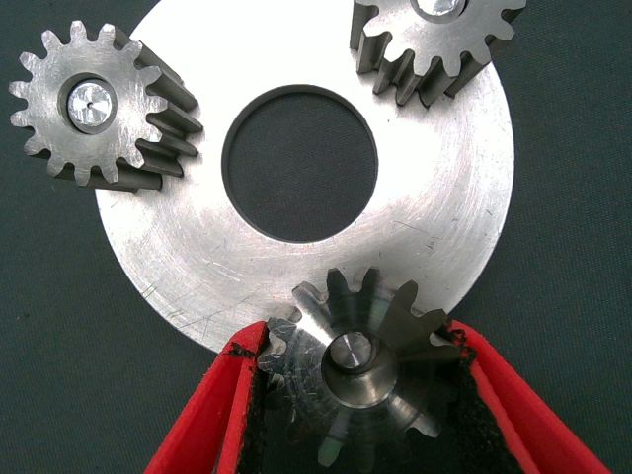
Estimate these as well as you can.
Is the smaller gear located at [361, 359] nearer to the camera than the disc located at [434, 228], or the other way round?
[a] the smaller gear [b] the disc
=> [a] the smaller gear
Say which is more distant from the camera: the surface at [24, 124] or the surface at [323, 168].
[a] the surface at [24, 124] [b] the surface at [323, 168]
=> [b] the surface at [323, 168]
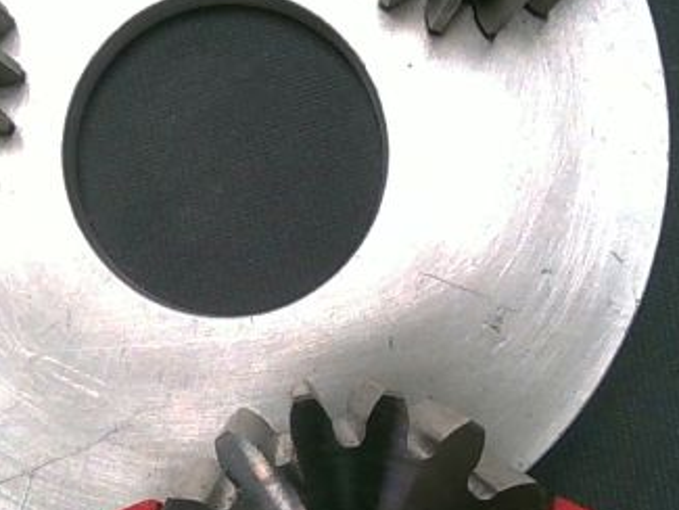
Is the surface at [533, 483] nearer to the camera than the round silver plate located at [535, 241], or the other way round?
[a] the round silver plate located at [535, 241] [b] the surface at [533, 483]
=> [b] the surface at [533, 483]
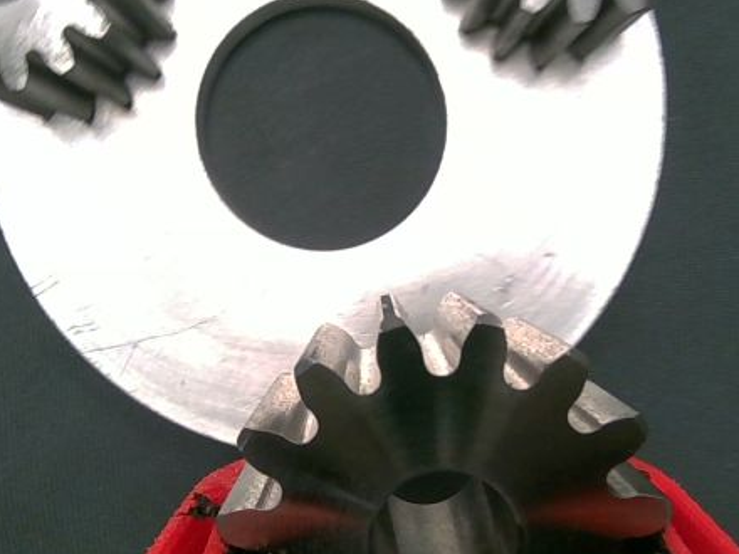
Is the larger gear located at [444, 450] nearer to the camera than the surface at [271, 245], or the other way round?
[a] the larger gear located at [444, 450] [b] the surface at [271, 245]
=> [a] the larger gear located at [444, 450]
